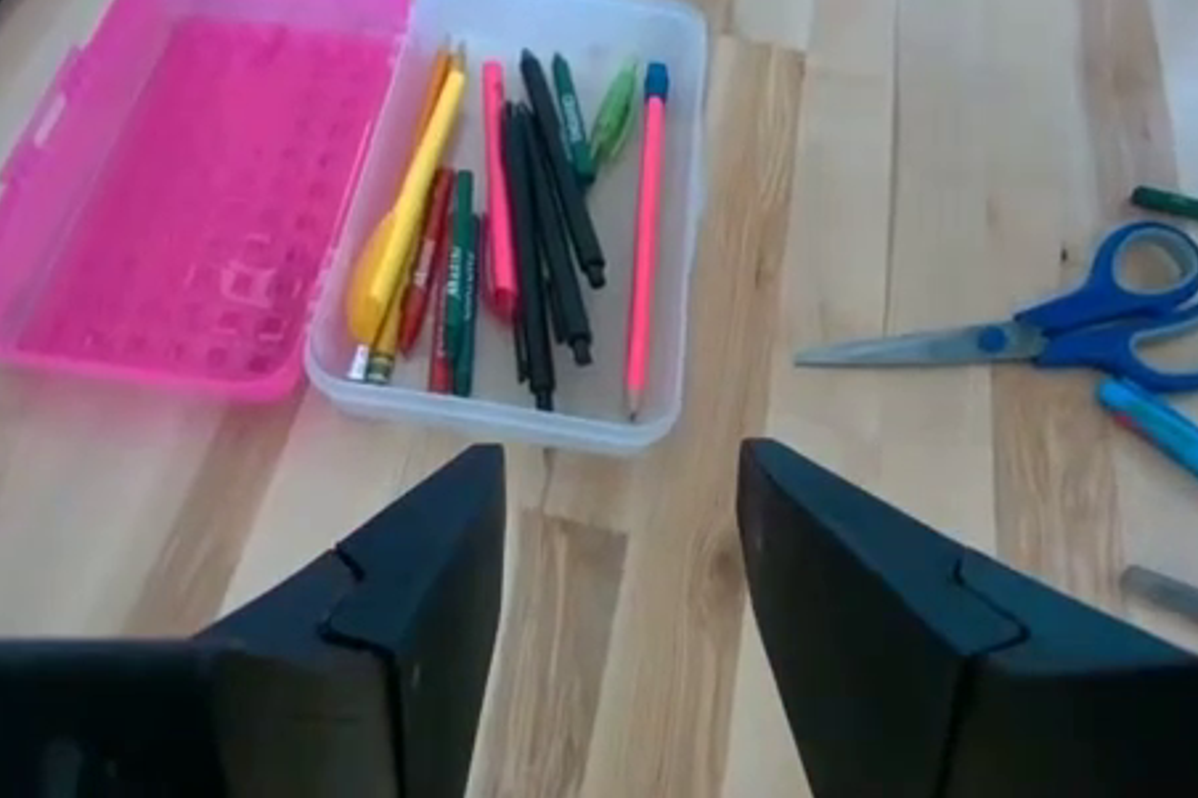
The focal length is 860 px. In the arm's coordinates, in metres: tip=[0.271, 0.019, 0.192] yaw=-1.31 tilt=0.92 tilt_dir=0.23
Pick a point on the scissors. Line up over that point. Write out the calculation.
Scissors: at (1093, 330)
Spot straight below the gripper: (552, 727)
Error right in the image ≈ 0.218 m
Error up in the image ≈ 0.147 m
Image right, in the arm's axes = (cos(yaw), sin(yaw)) = (cos(-1.31), sin(-1.31)) = (0.258, -0.966)
Image up, in the arm's axes = (-sin(yaw), cos(yaw)) = (0.966, 0.258)
Move = error right · image right + error up · image up = 0.218 · (0.258, -0.966) + 0.147 · (0.966, 0.258) = (0.198, -0.173) m
Target = tip + move = (0.271, 0.019) + (0.198, -0.173) = (0.469, -0.154) m
Distance to move = √(0.198² + (-0.173)²) = 0.263 m
Lined up before moving (within 0.02 m)? 0.263 ≥ 0.02, so no
